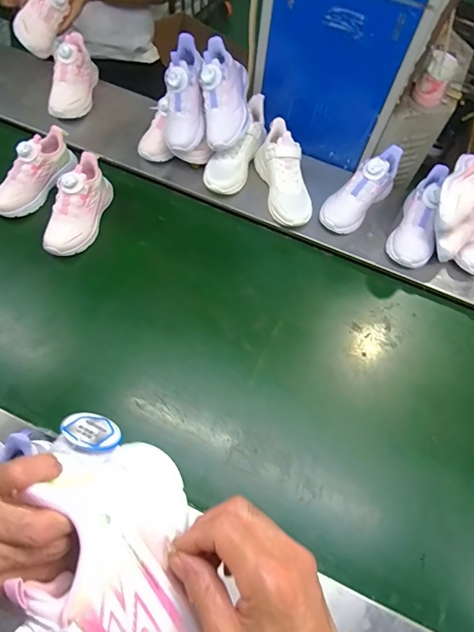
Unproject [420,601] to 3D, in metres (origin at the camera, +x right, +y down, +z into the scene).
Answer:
(0.272, 0.423, 0.585)

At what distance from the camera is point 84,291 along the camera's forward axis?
2.578ft

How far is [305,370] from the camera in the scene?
752mm

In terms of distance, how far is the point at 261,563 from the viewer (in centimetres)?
22.6

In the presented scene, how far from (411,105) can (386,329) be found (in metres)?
0.51

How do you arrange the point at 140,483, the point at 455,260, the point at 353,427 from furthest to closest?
the point at 455,260 > the point at 353,427 > the point at 140,483

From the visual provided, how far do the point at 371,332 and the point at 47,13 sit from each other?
1.11 meters

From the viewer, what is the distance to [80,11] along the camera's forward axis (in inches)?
42.14

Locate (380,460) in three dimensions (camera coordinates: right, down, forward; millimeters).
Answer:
(245, 247, 675)

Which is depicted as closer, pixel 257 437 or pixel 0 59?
pixel 257 437

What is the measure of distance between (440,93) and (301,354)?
2.081 ft

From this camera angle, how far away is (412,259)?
0.81 meters

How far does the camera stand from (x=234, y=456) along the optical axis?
657 millimetres

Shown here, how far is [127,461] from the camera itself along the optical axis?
0.29m

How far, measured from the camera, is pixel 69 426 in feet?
1.11

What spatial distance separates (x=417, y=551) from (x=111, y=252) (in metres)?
0.78

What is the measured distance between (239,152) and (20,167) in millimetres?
466

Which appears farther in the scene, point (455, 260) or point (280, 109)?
point (280, 109)

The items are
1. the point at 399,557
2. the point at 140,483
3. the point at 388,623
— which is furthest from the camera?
the point at 399,557

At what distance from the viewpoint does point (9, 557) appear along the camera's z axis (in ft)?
0.79

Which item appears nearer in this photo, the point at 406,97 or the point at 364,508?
the point at 364,508

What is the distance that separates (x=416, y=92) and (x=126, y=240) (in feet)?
2.33

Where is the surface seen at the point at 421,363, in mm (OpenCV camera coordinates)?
(362, 94, 775)
